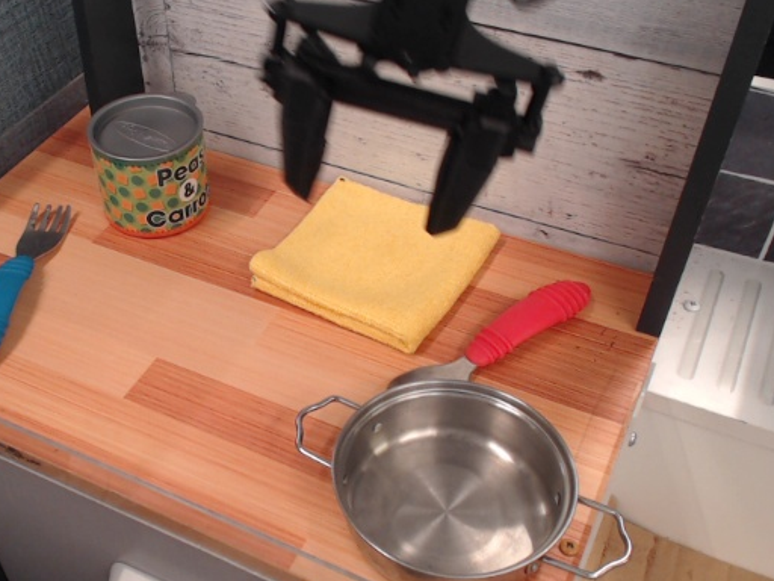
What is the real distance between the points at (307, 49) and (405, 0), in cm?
4.1
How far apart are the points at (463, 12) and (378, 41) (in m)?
0.029
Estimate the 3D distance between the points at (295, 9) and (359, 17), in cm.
2.3
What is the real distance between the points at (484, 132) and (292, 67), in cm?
7.0
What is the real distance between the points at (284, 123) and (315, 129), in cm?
1.2
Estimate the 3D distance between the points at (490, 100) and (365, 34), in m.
0.049
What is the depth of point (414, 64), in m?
0.308
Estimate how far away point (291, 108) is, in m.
0.329
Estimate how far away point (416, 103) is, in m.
0.327
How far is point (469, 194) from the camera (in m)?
0.335
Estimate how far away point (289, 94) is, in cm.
32.6
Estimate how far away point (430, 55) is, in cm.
30.8
